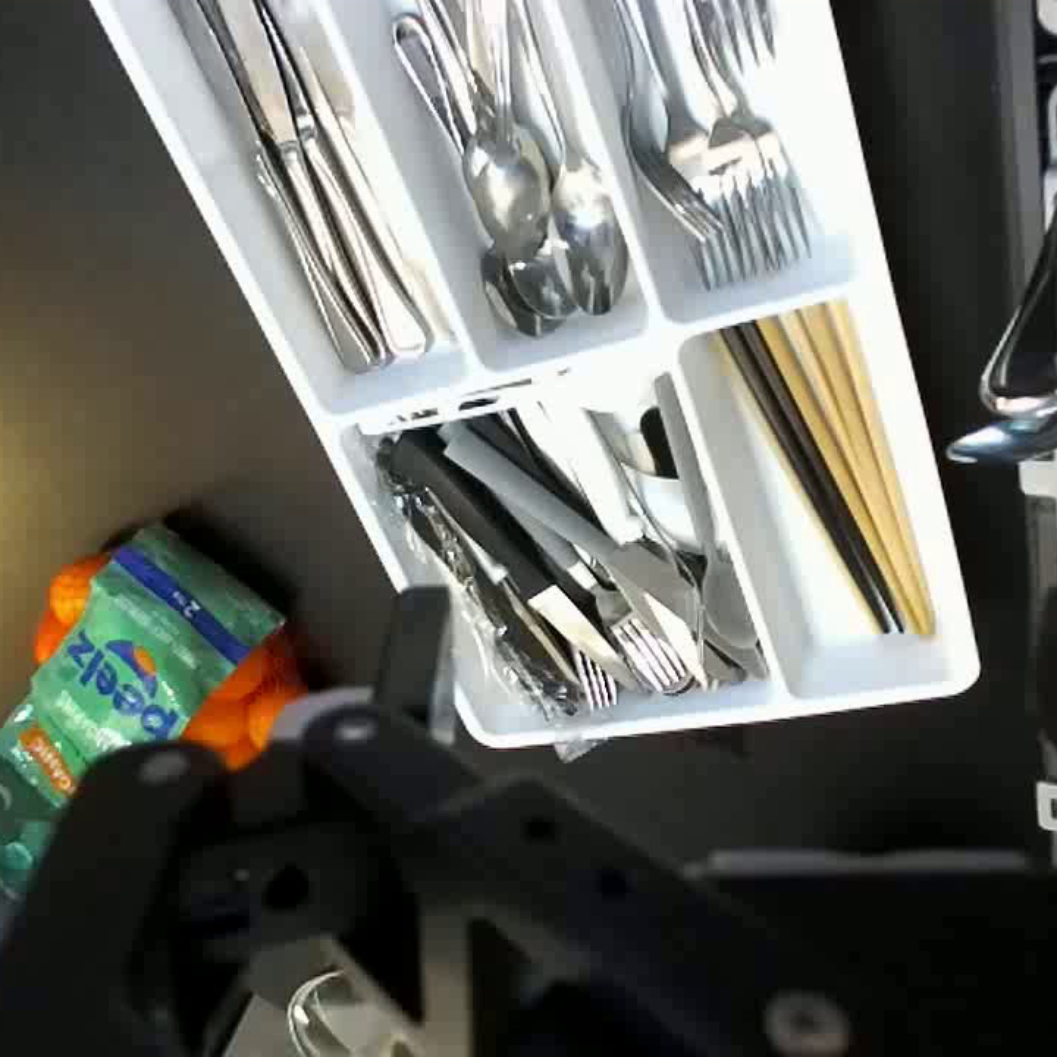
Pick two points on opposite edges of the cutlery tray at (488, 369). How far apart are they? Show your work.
True size ≈ 28.6 cm
Edge pixels: (299, 398), (886, 263)
Size in the image = √((886 − 299)² + (398 − 263)²) = 602 px
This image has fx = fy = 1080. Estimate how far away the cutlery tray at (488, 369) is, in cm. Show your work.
Depth = focal length × true size ÷ size in the image = 1080 × 28.6 ÷ 602 = 51.3 cm
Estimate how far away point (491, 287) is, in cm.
51.5
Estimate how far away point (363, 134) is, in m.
0.50
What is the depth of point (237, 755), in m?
0.70
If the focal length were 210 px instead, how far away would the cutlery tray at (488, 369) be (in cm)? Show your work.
Depth = focal length × true size ÷ size in the image = 210 × 28.6 ÷ 602 = 10.0 cm
